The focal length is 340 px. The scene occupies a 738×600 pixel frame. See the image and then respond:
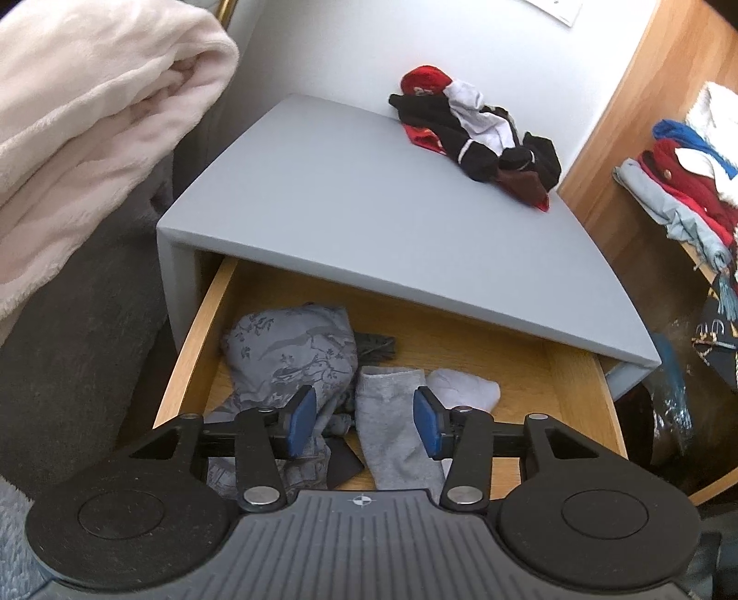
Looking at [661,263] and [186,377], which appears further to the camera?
[661,263]

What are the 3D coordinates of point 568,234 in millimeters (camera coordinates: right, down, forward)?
(235, -95, 350)

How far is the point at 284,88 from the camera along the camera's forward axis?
0.40 m

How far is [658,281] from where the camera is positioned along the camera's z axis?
545 mm

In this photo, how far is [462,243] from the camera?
0.821ft

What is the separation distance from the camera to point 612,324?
0.835 ft

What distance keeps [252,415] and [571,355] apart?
1.167ft

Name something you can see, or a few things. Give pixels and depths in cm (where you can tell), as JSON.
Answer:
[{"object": "patterned grey garment", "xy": [286, 351], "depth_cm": 20.5}, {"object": "folded pink blanket", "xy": [92, 139]}, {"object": "grey sock", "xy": [392, 429], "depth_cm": 22.2}]

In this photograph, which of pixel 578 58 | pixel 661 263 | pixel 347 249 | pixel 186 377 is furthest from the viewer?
pixel 661 263

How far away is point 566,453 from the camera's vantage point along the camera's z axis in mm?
79

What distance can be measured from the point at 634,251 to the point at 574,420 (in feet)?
1.42

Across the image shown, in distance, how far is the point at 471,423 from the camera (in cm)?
9.4

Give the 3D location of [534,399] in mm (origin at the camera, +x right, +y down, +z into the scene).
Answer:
(179, 90, 334)

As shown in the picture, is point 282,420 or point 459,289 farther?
point 459,289

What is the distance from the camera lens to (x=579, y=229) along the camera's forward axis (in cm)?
37.9

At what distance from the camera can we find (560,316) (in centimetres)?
23.2

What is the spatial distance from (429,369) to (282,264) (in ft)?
0.60

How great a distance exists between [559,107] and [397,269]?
41.4 centimetres
